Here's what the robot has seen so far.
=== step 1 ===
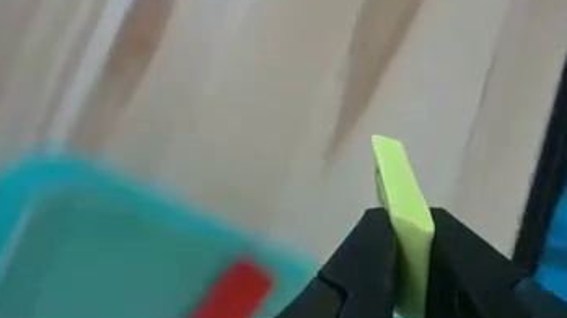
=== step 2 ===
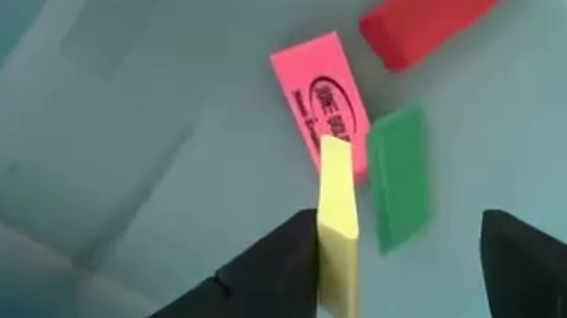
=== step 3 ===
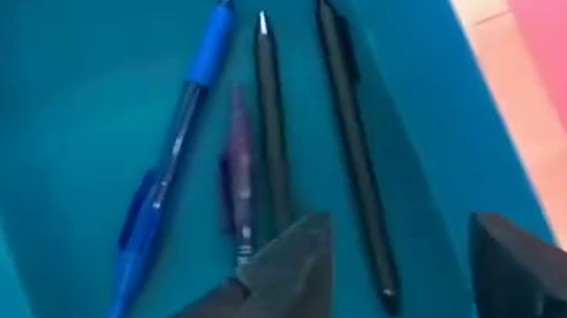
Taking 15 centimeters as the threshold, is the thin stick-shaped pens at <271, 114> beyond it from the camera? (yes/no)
Yes

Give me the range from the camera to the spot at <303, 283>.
7.4 centimeters

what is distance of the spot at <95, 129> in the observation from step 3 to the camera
23.0 centimeters

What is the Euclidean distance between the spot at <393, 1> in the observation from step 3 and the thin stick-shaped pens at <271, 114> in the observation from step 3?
7.0 centimeters

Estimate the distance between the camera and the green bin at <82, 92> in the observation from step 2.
17.2 centimeters

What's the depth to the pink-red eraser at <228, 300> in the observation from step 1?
24.3 centimeters

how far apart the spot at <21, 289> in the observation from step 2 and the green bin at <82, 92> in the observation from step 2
7.4 centimeters

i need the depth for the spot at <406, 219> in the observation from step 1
9.4 centimeters

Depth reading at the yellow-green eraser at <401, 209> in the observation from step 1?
9.8 centimeters

